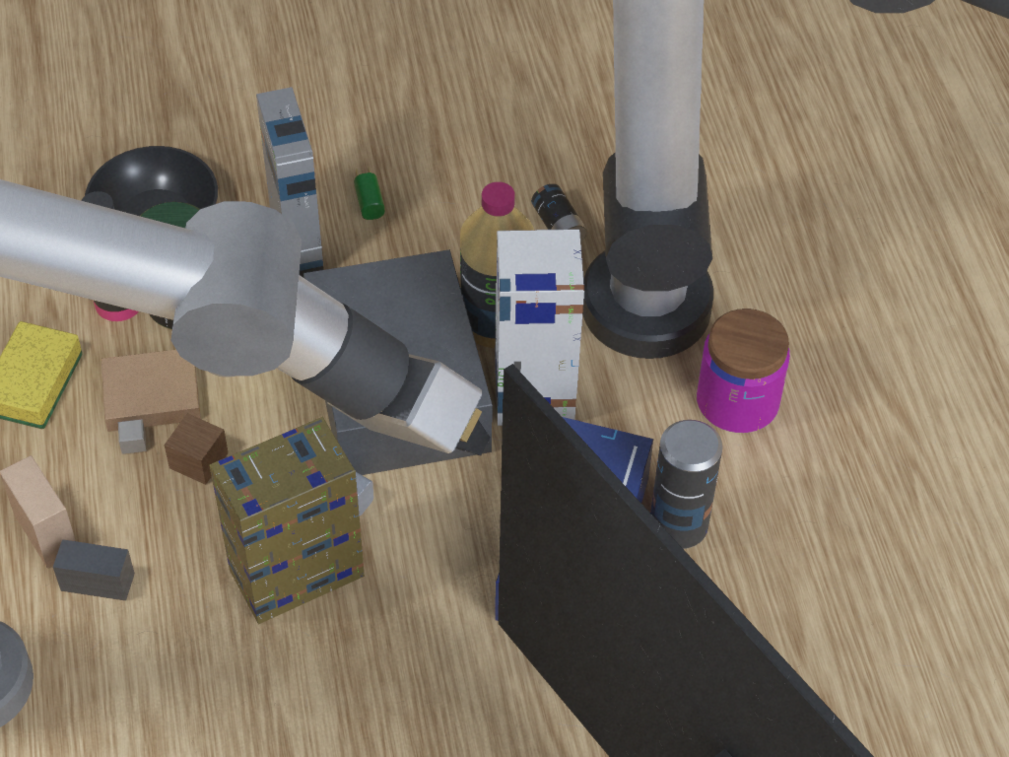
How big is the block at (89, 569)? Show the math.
Real size ≈ 6.8 cm
Edges: (54, 564), (133, 576)
Size in the image = sqrt((133 - 54)^2 + (576 - 564)^2) = 80 px
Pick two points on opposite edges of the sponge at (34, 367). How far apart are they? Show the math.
Real size ≈ 9.8 cm
Edges: (8, 420), (54, 329)
Size in the image = sqrt((54 - 8)^2 + (420 - 329)^2) = 102 px
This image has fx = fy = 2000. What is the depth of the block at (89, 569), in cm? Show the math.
Distance from the camera = focal length * real size / size in the image = 2000 * 6.8 / 80 = 170.0 cm
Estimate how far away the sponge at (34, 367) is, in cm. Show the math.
Distance from the camera = focal length * real size / size in the image = 2000 * 9.8 / 102 = 192.2 cm
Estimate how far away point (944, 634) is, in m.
1.736
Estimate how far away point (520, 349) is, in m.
1.766
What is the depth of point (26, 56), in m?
2.137
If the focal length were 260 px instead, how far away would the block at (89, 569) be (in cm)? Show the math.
Distance from the camera = focal length * real size / size in the image = 260 * 6.8 / 80 = 22.1 cm
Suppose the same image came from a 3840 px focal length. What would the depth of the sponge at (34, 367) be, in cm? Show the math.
Distance from the camera = focal length * real size / size in the image = 3840 * 9.8 / 102 = 368.9 cm
